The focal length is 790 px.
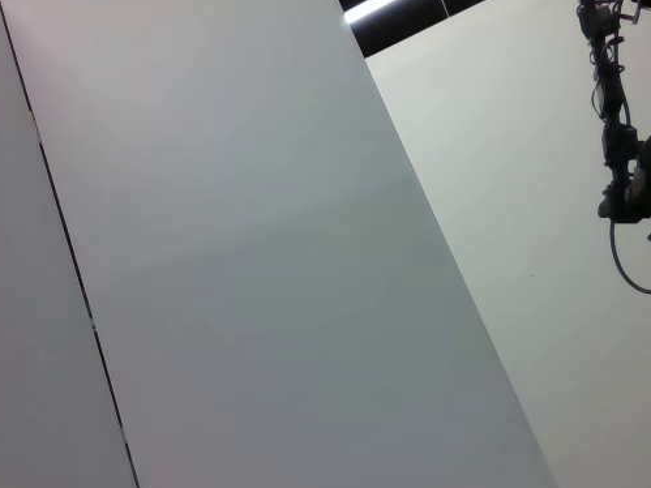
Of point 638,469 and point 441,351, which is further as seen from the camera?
point 638,469

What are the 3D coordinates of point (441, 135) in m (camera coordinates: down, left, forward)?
(-0.407, -0.432, 2.977)

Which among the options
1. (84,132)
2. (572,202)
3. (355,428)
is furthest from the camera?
(572,202)

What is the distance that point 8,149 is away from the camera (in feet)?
2.90

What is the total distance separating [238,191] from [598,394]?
76.33 inches

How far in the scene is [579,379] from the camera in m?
2.53

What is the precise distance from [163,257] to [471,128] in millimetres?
2219

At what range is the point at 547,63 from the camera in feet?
9.51

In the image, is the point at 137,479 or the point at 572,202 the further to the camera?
the point at 572,202

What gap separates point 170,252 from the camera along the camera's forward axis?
2.899 feet

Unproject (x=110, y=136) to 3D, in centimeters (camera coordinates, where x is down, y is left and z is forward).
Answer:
(-12.6, 25.2, 93.1)

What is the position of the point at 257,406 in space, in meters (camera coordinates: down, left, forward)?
(0.170, 0.071, 0.828)

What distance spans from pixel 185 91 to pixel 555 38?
2.29 meters

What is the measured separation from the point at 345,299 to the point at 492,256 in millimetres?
2003

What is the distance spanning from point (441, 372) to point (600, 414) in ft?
6.12

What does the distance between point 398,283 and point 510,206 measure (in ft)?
6.70

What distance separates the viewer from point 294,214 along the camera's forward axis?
0.87 meters

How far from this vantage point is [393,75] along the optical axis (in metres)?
3.14

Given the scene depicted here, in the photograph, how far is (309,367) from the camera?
0.83m

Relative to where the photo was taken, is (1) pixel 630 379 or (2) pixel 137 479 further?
(1) pixel 630 379

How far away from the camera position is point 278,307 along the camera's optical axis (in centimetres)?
84.9

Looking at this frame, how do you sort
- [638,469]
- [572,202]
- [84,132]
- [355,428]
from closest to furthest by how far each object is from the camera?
1. [355,428]
2. [84,132]
3. [638,469]
4. [572,202]

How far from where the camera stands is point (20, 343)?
0.76 m
